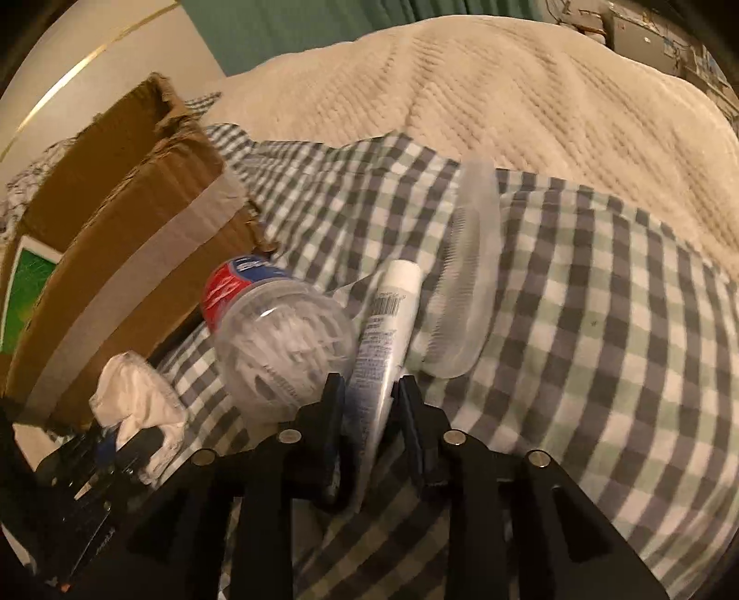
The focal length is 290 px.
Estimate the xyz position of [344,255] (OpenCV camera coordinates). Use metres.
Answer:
(-0.015, -0.033, 0.168)

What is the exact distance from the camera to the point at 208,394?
0.157 m

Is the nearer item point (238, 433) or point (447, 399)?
point (447, 399)

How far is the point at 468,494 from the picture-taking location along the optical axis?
54mm

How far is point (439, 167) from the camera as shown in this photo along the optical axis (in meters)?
0.163

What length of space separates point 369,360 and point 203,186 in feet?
0.389

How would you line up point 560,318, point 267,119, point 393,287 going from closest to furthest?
point 560,318 → point 393,287 → point 267,119

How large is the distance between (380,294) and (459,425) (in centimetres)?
6.6

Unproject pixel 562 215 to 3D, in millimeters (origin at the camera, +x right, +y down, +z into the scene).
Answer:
(90, -44, 105)

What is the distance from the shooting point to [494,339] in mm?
97

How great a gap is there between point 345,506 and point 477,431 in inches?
2.32

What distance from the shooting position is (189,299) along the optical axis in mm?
162

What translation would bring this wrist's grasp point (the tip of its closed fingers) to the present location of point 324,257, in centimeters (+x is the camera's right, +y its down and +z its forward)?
(-3.0, -7.0, 5.0)

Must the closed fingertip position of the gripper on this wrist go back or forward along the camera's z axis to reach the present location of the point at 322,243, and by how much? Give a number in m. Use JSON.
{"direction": "forward", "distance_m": 0.055}

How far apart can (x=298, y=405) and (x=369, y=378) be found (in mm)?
31

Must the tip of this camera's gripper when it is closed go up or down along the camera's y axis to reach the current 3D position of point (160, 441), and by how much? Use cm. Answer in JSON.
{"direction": "down", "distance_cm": 4.5}

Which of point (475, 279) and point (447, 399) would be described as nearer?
point (447, 399)

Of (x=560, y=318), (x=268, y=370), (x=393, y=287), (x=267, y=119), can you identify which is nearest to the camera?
(x=560, y=318)

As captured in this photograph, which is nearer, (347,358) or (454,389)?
(454,389)

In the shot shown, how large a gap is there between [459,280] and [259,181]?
242 millimetres

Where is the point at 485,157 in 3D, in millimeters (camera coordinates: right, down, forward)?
(81, -106, 166)

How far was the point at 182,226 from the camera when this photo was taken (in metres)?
0.123

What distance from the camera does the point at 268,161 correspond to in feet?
0.899

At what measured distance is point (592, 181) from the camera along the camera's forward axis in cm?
14.0

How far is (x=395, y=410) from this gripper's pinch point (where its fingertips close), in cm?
2.3

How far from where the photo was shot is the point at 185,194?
0.111 meters

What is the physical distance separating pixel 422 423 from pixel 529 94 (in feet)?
0.863
